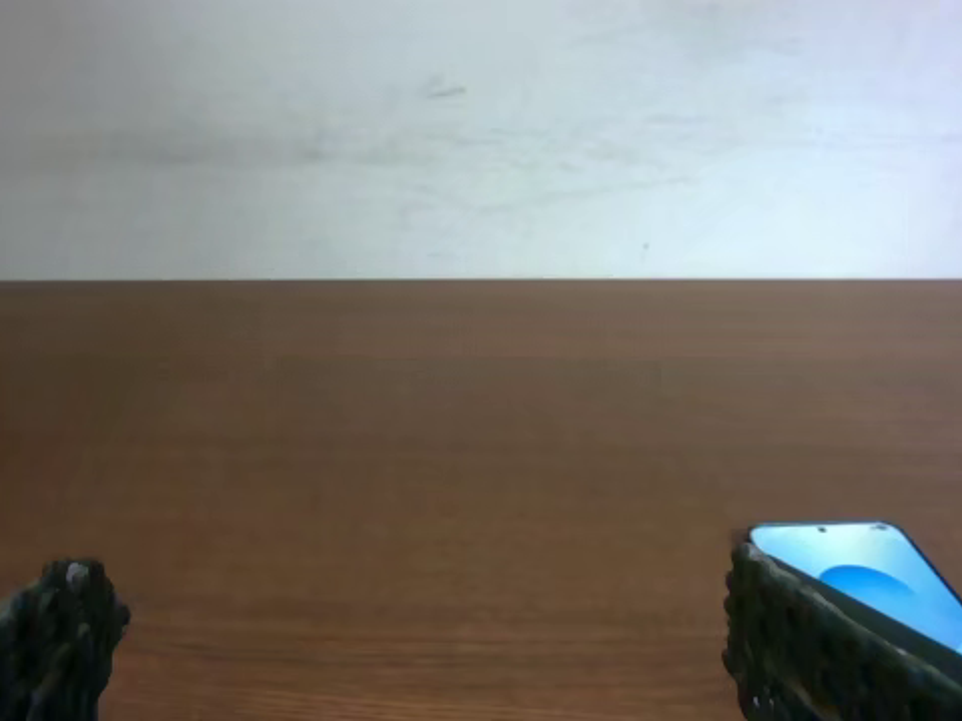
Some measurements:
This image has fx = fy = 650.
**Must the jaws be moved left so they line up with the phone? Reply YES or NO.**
NO.

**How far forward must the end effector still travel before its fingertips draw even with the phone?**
The phone is 0.161 meters ahead.

